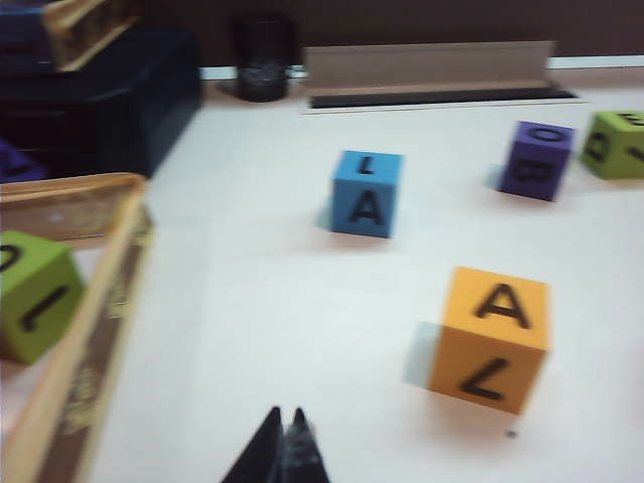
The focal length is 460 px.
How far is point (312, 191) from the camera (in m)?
0.430
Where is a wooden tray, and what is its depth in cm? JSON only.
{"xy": [91, 291], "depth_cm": 24.4}
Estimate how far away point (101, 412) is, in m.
0.236
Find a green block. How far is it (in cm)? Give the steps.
Pixel: (30, 298)
Endpoints: (42, 237), (42, 354)
Apparent span = 354 - 237 = 117 px
Real span ~ 6.8 cm
Distance from the camera = focal length * real span / apparent span = 460 * 6.8 / 117 = 26.7 cm
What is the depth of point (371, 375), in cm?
25.9
